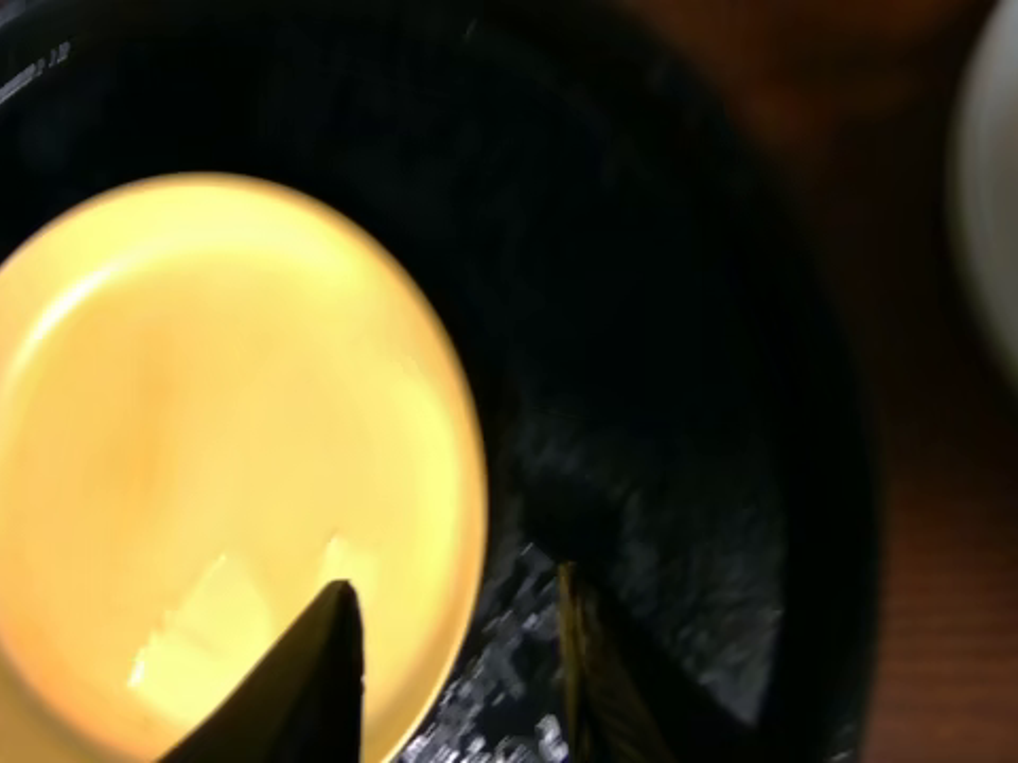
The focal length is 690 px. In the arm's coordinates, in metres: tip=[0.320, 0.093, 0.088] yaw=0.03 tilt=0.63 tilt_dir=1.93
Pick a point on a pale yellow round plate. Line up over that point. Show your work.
Pale yellow round plate: pixel (198, 441)
Where the gripper would land: (522, 564)
Error right in the picture ~ -0.098 m
Error up in the picture ~ 0.034 m
Picture right, in the arm's axes = (cos(yaw), sin(yaw)) = (cos(0.03), sin(0.03)) = (1.000, 0.030)
Picture up, in the arm's axes = (-sin(yaw), cos(yaw)) = (-0.030, 1.000)
Move = error right * picture right + error up * picture up = -0.098 * (1.000, 0.030) + 0.034 * (-0.030, 1.000) = (-0.099, 0.031) m
Goal = tip + move = (0.320, 0.093) + (-0.099, 0.031) = (0.221, 0.124) m
Length of the move = sqrt((-0.099)**2 + 0.031**2) = 0.104 m
Lined up before moving (within 0.02 m)? 0.104 >= 0.02, so no
